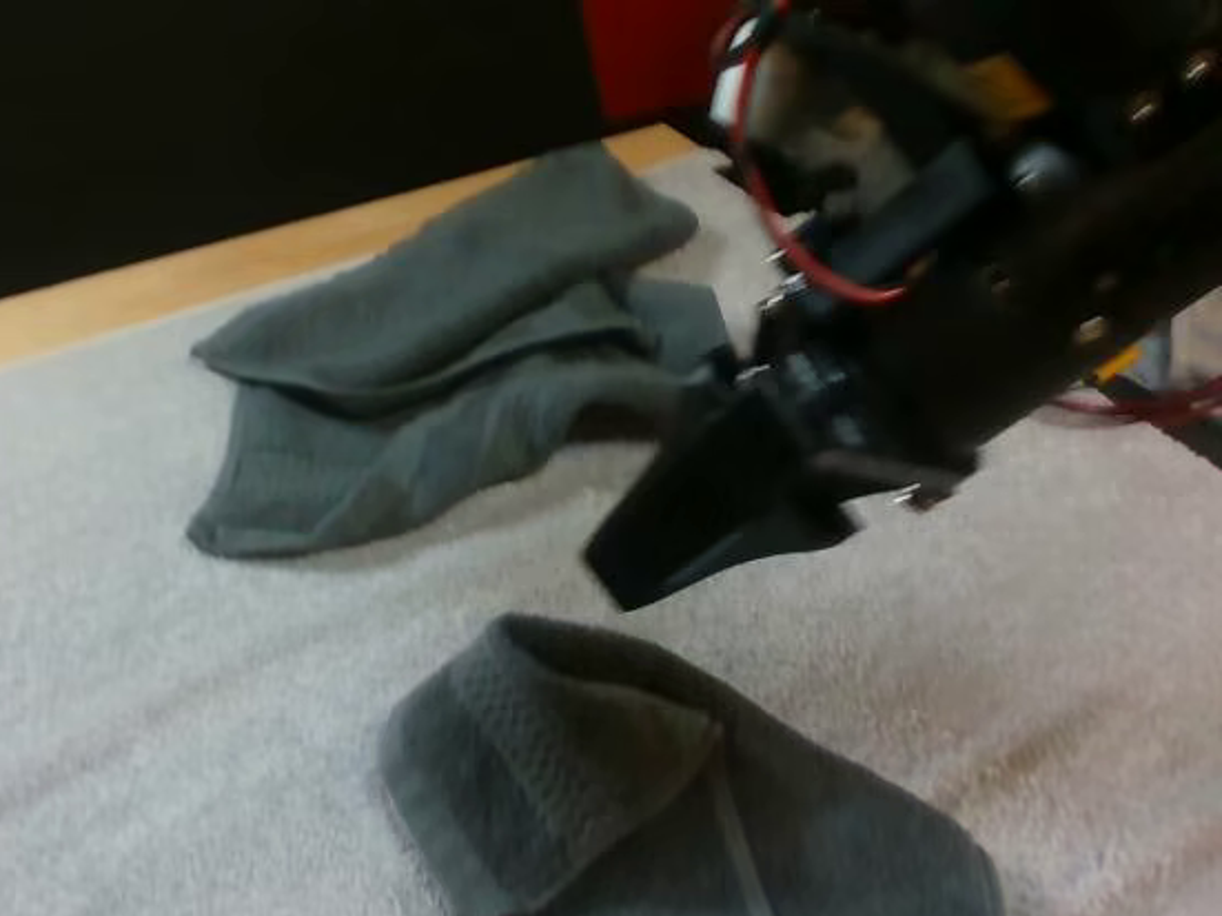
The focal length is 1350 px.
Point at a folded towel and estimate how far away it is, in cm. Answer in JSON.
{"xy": [670, 857], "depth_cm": 43.9}
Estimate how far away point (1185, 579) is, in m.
0.575
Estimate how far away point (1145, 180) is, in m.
0.260
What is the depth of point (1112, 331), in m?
0.278
